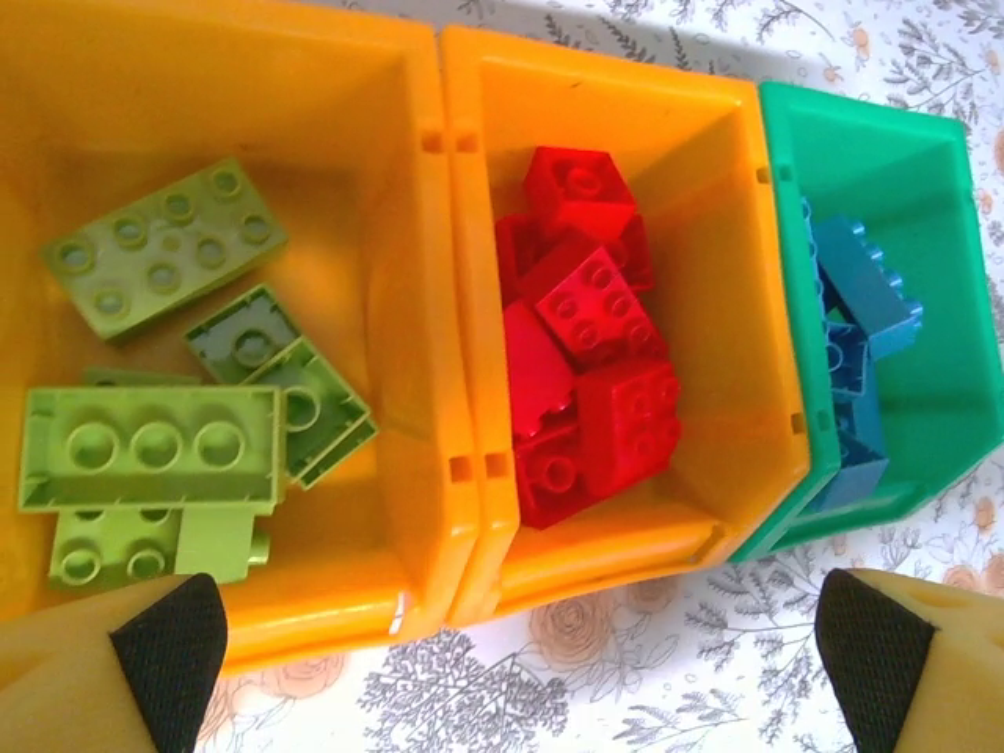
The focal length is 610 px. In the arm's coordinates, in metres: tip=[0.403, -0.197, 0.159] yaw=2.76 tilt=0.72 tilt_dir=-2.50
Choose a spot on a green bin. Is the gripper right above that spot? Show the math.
Green bin: at (942, 189)
Going straight down, the gripper lands at: (356, 527)
Offset right in the image ≈ 0.235 m
Offset up in the image ≈ 0.139 m
Image right, in the arm's axes = (cos(yaw), sin(yaw)) = (cos(2.76), sin(2.76)) = (-0.928, 0.372)
Image up, in the arm's axes = (-sin(yaw), cos(yaw)) = (-0.372, -0.928)
Move = offset right * image right + offset up * image up = 0.235 * (-0.928, 0.372) + 0.139 * (-0.372, -0.928) = (-0.270, -0.042) m
New position = tip + move = (0.403, -0.197) + (-0.270, -0.042) = (0.133, -0.239) m
Length of the move = sqrt((-0.270)^2 + (-0.042)^2) = 0.273 m
Lined up (within 0.02 m)? 0.273 >= 0.02, so no
